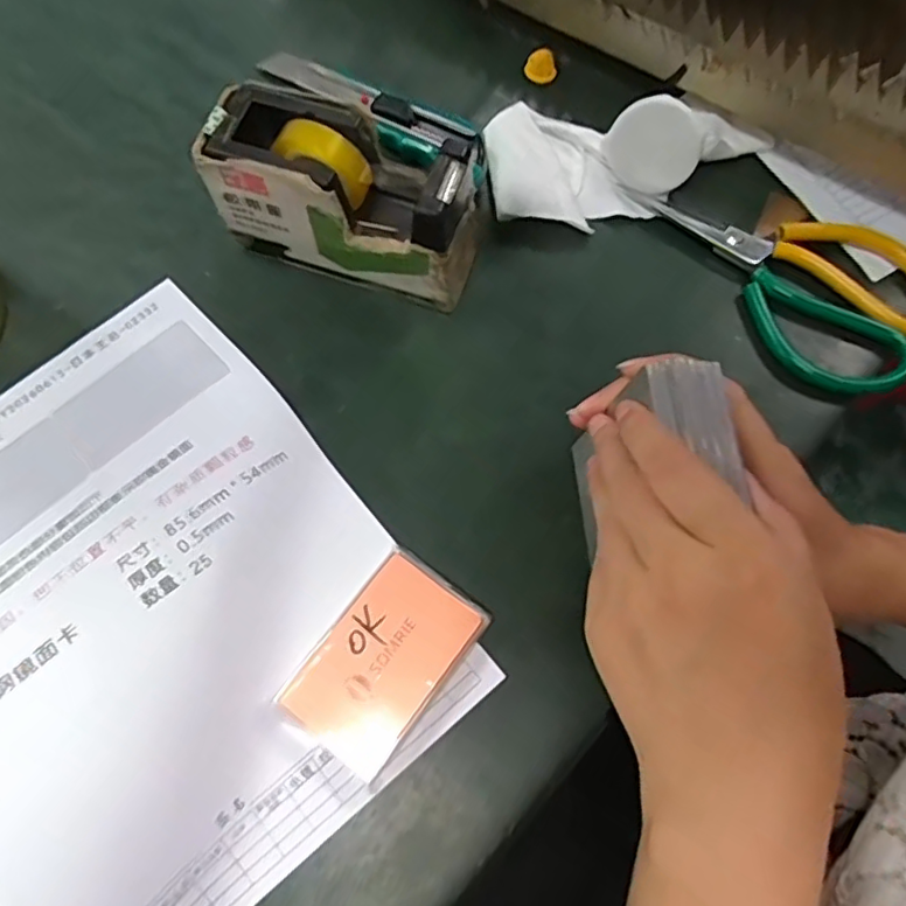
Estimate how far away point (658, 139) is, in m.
0.396
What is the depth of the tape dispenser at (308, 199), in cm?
36.3
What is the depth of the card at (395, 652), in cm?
31.4
